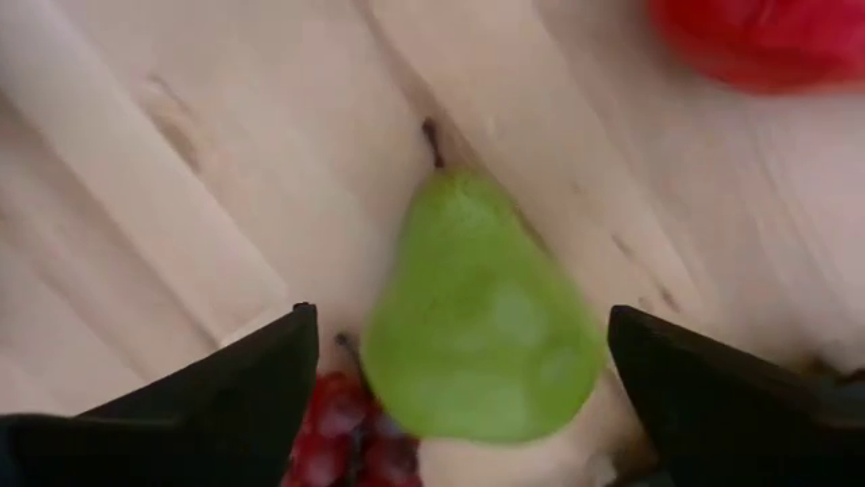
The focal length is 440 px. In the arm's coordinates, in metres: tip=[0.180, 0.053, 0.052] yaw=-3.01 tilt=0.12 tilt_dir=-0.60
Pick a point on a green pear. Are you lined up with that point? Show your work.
Green pear: at (481, 325)
Spot straight below the gripper: (470, 309)
Gap right in the image ≈ 0.003 m
Gap up in the image ≈ -0.003 m
Image right, in the arm's axes = (cos(yaw), sin(yaw)) = (cos(-3.01), sin(-3.01)) = (-0.991, -0.131)
Image up, in the arm's axes = (-sin(yaw), cos(yaw)) = (0.131, -0.991)
Move = gap right × image right + gap up × image up = 0.003 × (-0.991, -0.131) + (-0.003) × (0.131, -0.991) = (-0.003, 0.003) m
Goal = tip + move = (0.180, 0.053) + (-0.003, 0.003) = (0.177, 0.056) m
Length of the move = √((-0.003)² + 0.003²) = 0.004 m
Lined up (within 0.02 m)? 0.004 < 0.02, so yes
